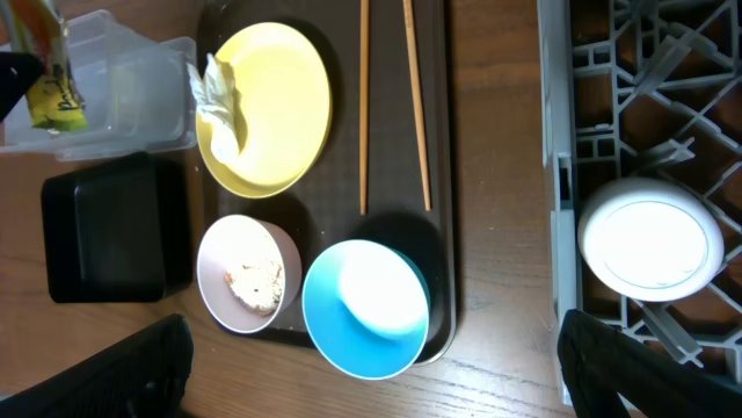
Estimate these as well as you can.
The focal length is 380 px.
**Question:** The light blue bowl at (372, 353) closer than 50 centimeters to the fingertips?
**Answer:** Yes

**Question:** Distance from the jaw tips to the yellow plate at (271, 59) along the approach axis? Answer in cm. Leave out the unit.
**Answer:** 36.2

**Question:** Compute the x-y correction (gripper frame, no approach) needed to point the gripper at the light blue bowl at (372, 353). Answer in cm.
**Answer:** right by 0.4, down by 19.6

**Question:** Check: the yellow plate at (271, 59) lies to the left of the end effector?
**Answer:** Yes

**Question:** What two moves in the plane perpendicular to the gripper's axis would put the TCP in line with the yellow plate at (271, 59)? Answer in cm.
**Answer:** left by 10.6, up by 4.8

